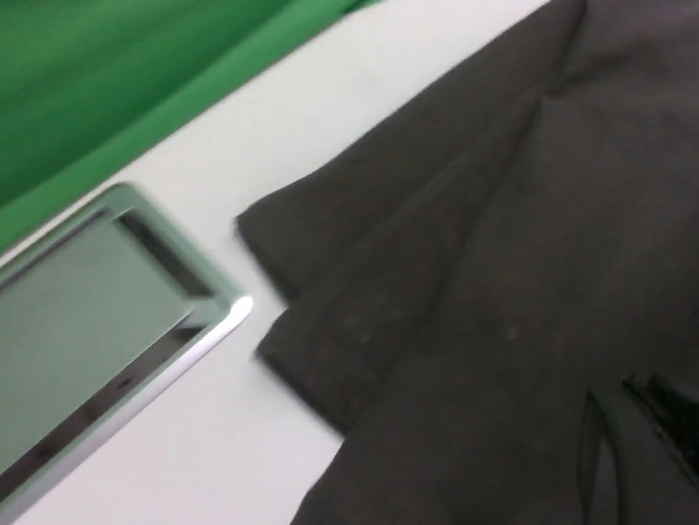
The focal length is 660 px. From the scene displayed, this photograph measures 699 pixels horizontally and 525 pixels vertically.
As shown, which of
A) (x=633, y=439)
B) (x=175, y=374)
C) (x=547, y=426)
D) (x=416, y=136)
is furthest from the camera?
(x=416, y=136)

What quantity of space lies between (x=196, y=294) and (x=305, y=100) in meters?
0.138

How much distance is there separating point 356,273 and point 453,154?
0.085 meters

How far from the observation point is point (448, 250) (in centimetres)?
31.5

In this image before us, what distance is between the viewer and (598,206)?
0.313 meters

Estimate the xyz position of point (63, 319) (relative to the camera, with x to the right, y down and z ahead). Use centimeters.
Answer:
(-14.2, 2.9, 33.9)

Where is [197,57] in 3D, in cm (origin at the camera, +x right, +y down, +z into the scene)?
(-8.6, -11.6, 38.2)

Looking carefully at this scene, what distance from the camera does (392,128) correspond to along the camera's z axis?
1.207ft

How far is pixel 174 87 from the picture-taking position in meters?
0.383

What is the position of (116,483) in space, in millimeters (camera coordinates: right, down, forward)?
(-102, 97, 296)

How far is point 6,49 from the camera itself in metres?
0.310

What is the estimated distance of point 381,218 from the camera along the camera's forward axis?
1.111 ft

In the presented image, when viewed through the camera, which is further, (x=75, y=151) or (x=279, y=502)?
(x=75, y=151)

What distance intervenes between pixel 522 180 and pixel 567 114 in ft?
0.164

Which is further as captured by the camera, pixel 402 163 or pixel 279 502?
pixel 402 163

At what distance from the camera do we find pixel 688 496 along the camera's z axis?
82 millimetres

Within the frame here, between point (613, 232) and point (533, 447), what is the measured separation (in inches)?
4.37

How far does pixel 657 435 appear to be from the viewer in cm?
9.4

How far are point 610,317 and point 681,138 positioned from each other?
0.106 meters

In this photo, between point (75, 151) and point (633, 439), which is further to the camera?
point (75, 151)

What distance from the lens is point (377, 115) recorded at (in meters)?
0.383

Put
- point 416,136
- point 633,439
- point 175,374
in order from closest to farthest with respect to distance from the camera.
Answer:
point 633,439
point 175,374
point 416,136
